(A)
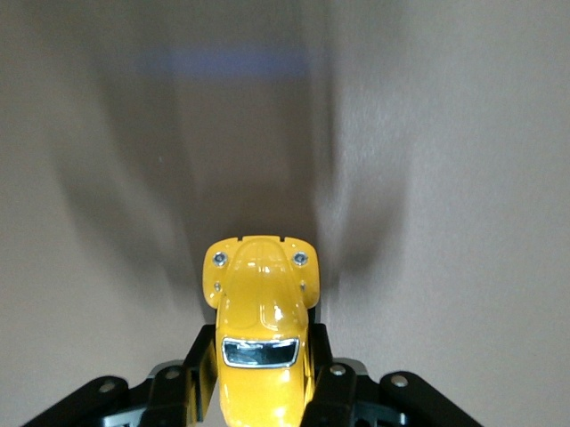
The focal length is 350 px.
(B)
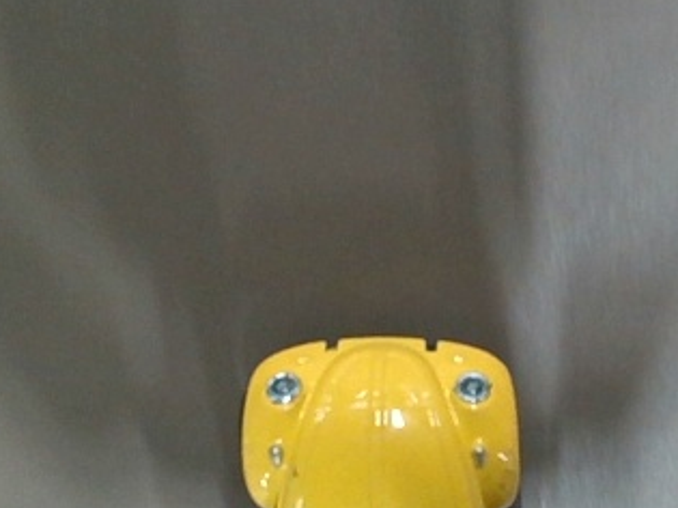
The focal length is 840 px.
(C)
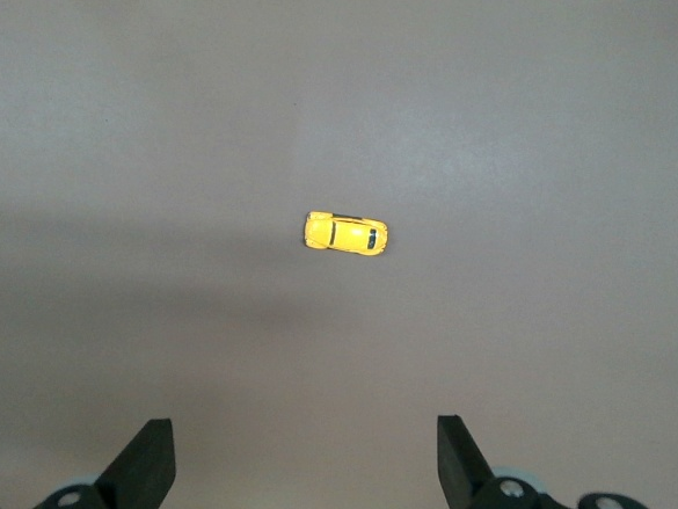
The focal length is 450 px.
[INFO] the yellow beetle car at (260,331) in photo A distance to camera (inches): 4.8
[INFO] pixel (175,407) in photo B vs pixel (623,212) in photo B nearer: pixel (623,212) in photo B
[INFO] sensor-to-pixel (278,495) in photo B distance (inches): 5.2
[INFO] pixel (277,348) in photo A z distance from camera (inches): 4.7
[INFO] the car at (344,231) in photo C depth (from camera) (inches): 21.7
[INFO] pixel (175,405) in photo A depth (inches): 3.6
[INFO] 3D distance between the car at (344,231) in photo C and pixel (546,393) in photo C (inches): 14.1
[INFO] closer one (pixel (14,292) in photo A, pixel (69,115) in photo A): pixel (69,115) in photo A
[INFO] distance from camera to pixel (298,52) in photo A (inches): 4.5
